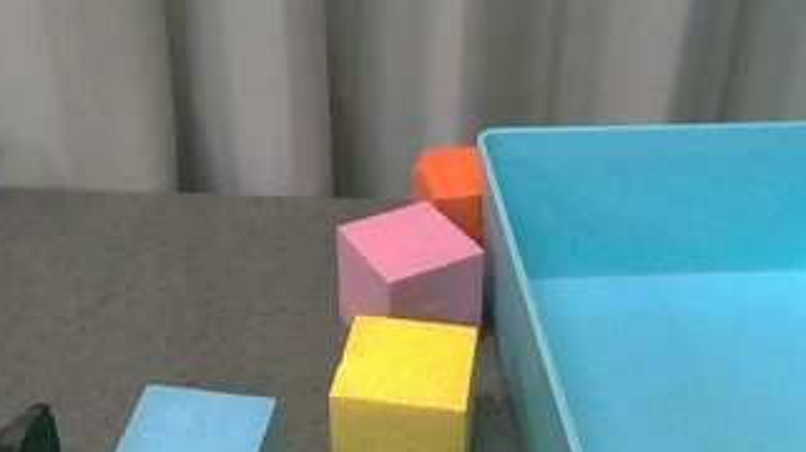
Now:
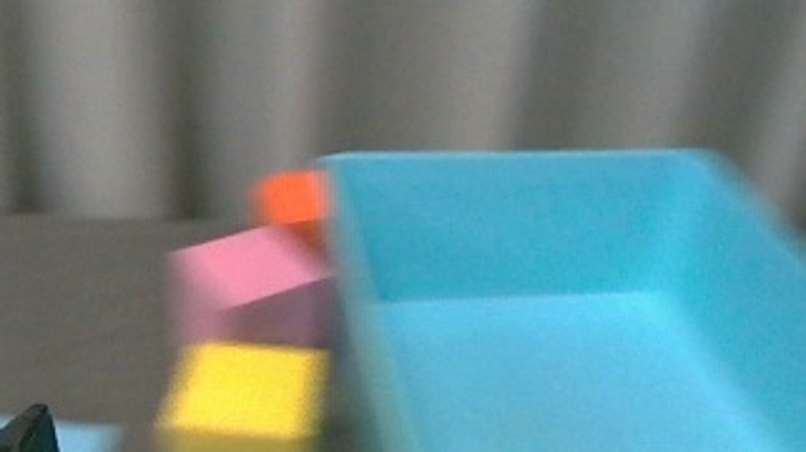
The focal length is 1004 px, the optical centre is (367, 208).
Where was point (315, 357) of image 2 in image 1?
[472, 332]
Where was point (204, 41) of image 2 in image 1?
[359, 20]
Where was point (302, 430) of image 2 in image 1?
[460, 405]
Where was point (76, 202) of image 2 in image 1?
[239, 181]
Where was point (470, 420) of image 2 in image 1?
[631, 399]
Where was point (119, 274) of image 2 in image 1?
[279, 251]
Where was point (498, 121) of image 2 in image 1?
[658, 94]
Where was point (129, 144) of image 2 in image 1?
[287, 124]
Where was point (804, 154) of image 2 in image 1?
out of view
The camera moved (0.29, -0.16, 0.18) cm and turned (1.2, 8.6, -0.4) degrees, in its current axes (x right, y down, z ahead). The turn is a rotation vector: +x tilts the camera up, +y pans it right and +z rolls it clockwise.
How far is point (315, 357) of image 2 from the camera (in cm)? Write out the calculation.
Same point in image 1: (472, 332)
Lens distortion: small
Without the rotation = (472, 332) rotated by (-1.2, -8.6, 0.4) degrees = (320, 353)
Disparity in x = 320 - 315 = 5 px, too small to triangulate
Estimated depth ~ 46.3 cm
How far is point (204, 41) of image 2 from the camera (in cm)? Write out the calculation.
Same point in image 1: (359, 20)
Lens distortion: small
Without the rotation = (359, 20) rotated by (-1.2, -8.6, 0.4) degrees = (209, 39)
Disparity in x = 209 - 204 = 5 px, too small to triangulate
Estimated depth ~ 69.2 cm
